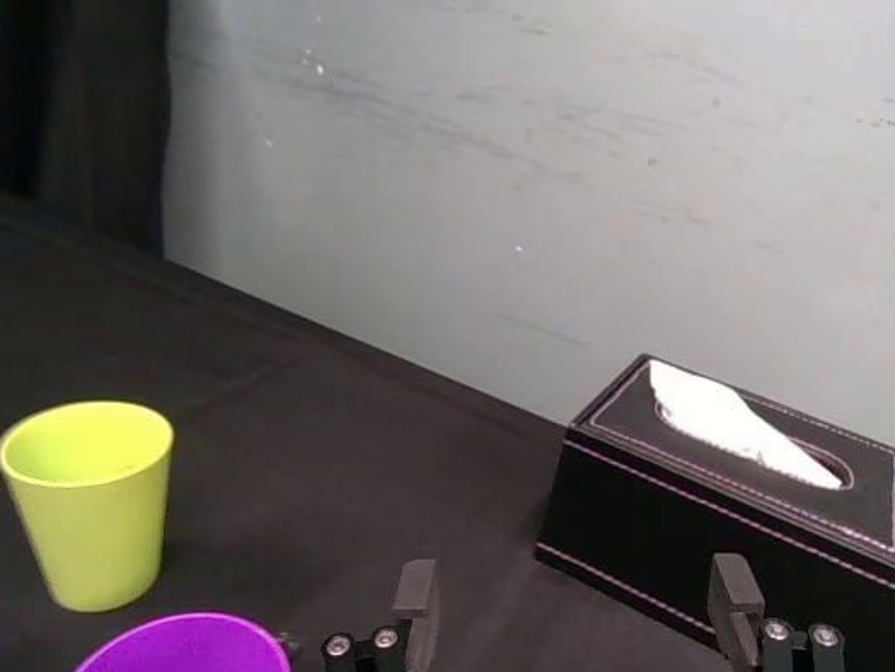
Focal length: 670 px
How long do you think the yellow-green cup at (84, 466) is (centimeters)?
9.6 cm
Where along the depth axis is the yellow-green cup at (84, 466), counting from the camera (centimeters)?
31.5 cm
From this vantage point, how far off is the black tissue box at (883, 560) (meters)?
0.302 m
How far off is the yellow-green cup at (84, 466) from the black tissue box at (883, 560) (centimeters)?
37.4 cm
